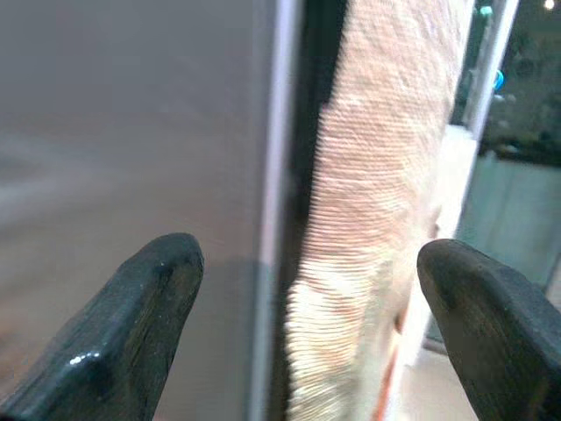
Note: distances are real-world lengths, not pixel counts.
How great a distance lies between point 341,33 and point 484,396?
0.096 m

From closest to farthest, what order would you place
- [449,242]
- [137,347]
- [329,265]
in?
[137,347]
[449,242]
[329,265]

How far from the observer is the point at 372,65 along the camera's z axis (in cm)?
10.8

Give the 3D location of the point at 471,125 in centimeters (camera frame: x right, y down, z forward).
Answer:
(47.9, -22.4, 91.9)

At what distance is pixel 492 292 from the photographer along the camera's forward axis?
69 mm

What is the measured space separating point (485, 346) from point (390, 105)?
7.7cm

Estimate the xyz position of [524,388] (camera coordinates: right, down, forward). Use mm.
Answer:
(41, 30, 61)

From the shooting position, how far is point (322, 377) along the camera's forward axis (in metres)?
0.146

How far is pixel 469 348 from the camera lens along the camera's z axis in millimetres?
76

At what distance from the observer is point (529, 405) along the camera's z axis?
0.061 m

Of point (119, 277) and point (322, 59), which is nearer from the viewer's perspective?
point (119, 277)

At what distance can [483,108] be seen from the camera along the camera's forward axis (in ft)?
2.991

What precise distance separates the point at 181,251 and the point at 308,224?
0.170 feet

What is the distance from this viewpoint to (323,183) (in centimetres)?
11.9

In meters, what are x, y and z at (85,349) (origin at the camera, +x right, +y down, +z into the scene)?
(-0.032, 0.022, 0.056)

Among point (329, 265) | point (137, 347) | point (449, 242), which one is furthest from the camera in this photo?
point (329, 265)

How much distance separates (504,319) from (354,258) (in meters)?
0.070

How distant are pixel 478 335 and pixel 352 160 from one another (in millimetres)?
64

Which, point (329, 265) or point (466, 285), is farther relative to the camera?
point (329, 265)

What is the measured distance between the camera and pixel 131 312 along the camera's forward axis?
6.3cm

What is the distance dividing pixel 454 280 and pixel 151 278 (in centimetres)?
6.6

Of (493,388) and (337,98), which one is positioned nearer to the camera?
(493,388)

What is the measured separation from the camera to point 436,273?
0.092 m
